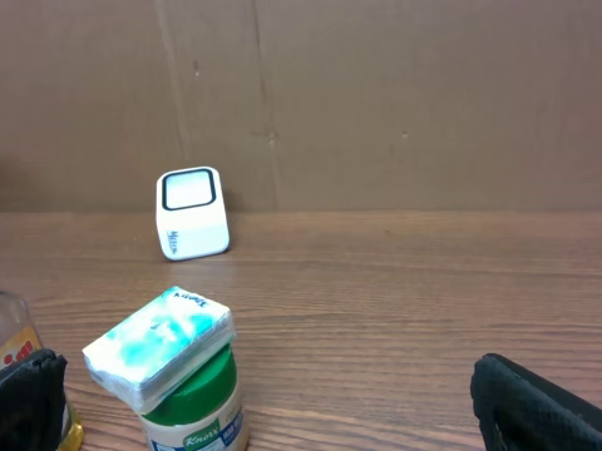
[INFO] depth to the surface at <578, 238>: 503 millimetres
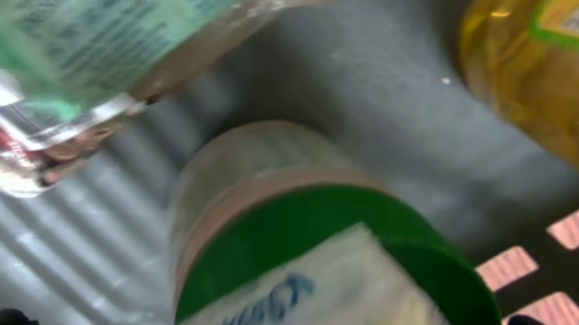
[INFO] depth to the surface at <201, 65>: 130 millimetres
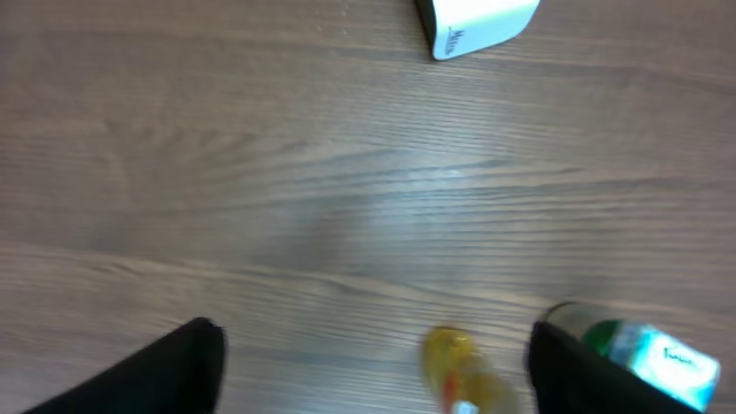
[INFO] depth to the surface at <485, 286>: 340 millimetres
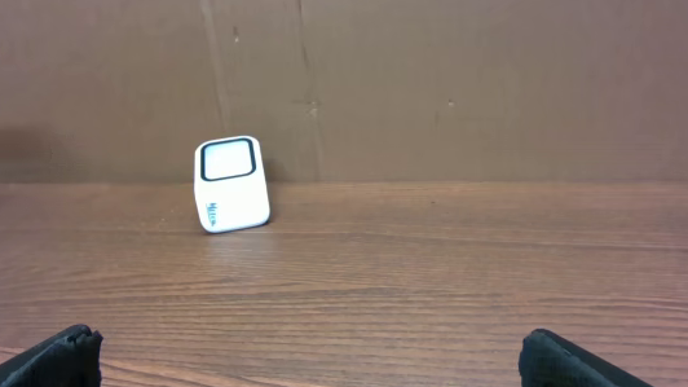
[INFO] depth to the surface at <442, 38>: 540 millimetres
